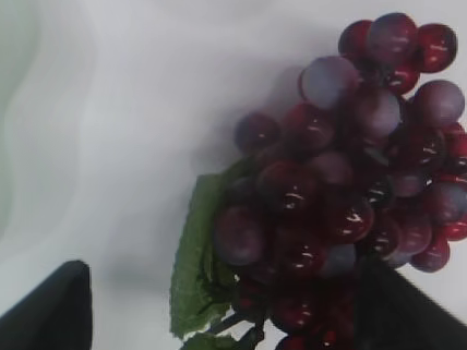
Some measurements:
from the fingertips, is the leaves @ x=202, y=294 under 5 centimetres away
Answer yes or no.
no

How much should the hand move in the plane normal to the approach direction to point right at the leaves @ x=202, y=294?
0.7 centimetres to the left, then 3.7 centimetres down

